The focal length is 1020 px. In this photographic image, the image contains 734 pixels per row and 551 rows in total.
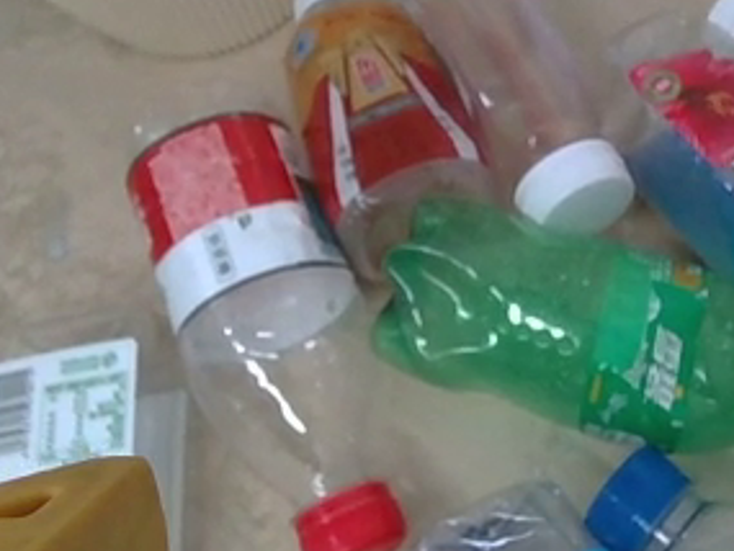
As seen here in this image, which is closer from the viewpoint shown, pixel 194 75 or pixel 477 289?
pixel 477 289

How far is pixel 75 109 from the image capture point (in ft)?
1.550

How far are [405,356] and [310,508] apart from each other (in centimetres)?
5.3

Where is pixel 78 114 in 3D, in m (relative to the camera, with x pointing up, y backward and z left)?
(0.072, -0.470, 0.126)

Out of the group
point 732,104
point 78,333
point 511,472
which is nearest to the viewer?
point 732,104

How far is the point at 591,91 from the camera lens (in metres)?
0.364

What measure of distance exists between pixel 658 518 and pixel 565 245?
88 millimetres

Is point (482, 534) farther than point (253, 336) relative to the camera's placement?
No

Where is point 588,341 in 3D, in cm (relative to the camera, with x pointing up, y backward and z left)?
(-2.0, -30.4, -6.7)

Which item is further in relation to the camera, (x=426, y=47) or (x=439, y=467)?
(x=426, y=47)

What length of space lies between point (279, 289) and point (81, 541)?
250 mm

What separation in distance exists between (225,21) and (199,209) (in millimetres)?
132

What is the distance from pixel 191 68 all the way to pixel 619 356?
10.07 inches

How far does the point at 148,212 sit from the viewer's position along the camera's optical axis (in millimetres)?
362

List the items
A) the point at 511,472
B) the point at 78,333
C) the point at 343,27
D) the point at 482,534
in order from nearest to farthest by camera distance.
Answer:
the point at 482,534, the point at 511,472, the point at 343,27, the point at 78,333

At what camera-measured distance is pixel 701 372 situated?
299 mm

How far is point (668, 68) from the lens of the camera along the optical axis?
1.107 ft

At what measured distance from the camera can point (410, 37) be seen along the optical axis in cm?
38.0

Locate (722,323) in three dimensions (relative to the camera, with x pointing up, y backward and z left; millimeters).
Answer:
(-15, -301, -108)

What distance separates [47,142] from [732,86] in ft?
0.972

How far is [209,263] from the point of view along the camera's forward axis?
0.340m

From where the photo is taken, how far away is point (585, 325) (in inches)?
12.04

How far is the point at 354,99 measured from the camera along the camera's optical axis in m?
0.359
